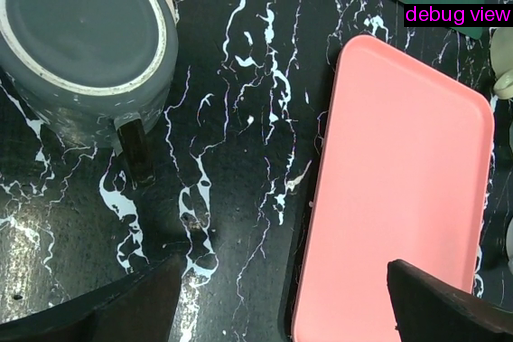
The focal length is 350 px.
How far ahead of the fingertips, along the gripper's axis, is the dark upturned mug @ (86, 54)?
81 mm
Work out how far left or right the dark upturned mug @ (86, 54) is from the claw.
93 mm to the left
